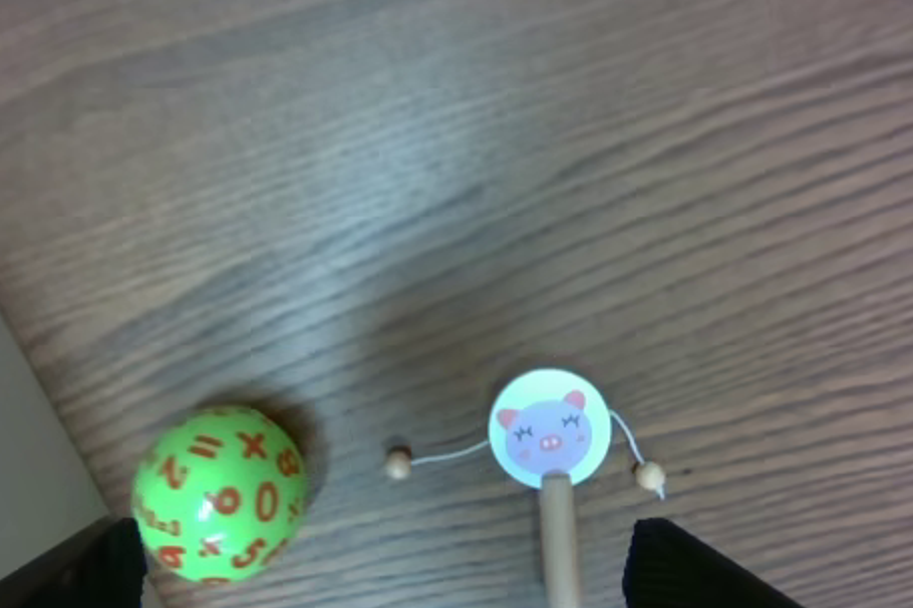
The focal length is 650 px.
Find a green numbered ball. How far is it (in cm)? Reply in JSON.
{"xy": [221, 480], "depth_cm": 22.6}
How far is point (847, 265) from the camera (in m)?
0.265
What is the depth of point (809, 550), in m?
0.278
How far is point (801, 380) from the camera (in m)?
0.271
